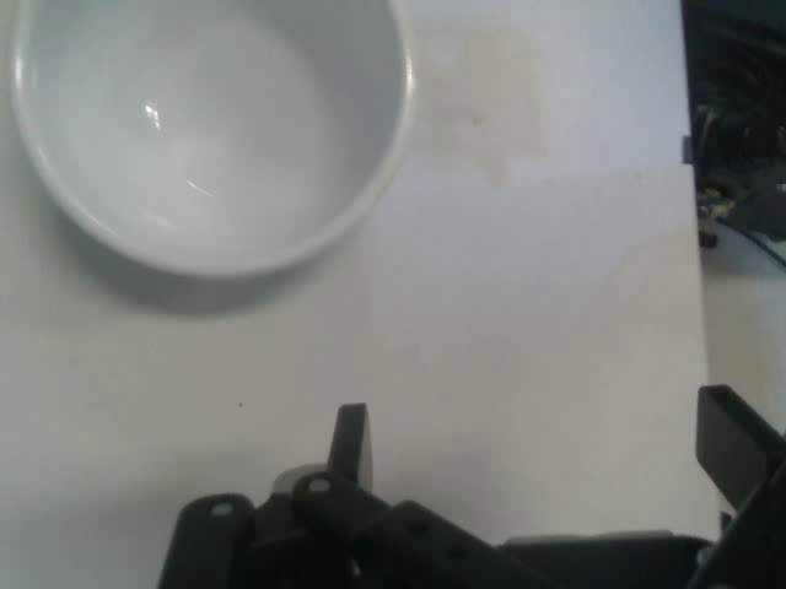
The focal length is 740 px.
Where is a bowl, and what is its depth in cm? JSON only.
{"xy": [216, 138], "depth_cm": 33.9}
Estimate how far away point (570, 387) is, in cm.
35.7
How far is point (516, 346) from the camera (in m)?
0.355
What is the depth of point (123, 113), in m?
0.327
